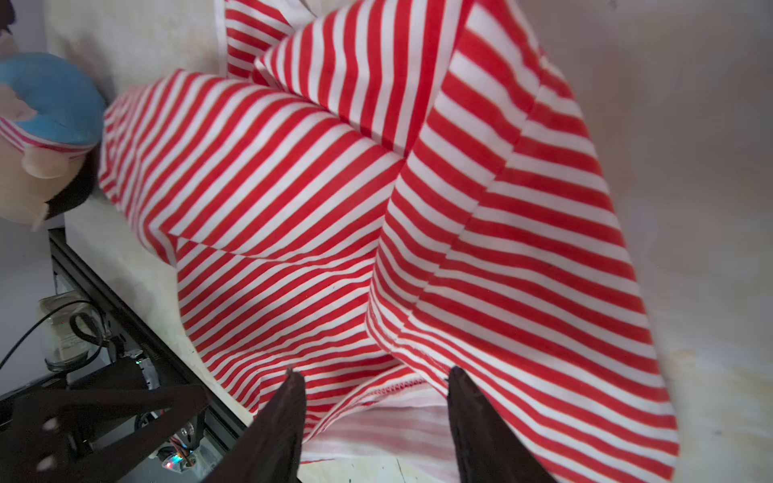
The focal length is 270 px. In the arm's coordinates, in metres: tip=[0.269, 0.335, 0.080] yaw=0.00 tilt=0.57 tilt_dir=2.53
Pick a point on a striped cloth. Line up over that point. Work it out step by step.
Striped cloth: at (374, 205)
Where the gripper would land: (419, 335)
Gap right in the picture ≈ -0.019 m
Gap up in the picture ≈ 0.058 m
Picture right, in the arm's axes = (cos(yaw), sin(yaw)) = (cos(0.00), sin(0.00)) = (1.000, 0.000)
Picture up, in the arm's axes = (-sin(yaw), cos(yaw)) = (0.000, 1.000)
Move = gap right × picture right + gap up × picture up = -0.019 × (1.000, 0.000) + 0.058 × (0.000, 1.000) = (-0.019, 0.058) m
New position = tip + move = (0.269, 0.335) + (-0.019, 0.058) = (0.250, 0.393) m
Distance to move = √((-0.019)² + 0.058²) = 0.061 m
Already lined up (within 0.02 m)? 0.061 ≥ 0.02, so no
